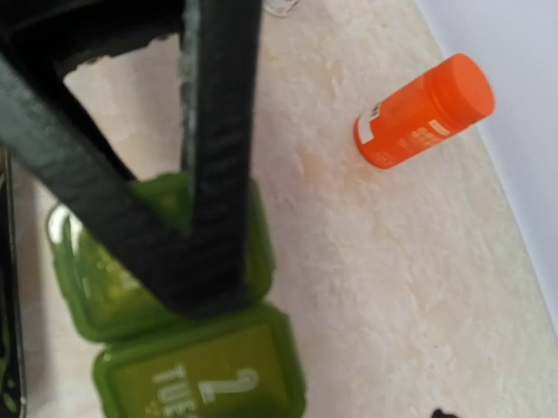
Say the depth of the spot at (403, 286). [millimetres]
350 millimetres
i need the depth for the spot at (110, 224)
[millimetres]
72 millimetres
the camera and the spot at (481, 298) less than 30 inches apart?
yes
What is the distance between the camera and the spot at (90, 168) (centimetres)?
6.8 centimetres
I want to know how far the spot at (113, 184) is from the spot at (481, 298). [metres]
0.414 metres
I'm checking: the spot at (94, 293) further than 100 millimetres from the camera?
no
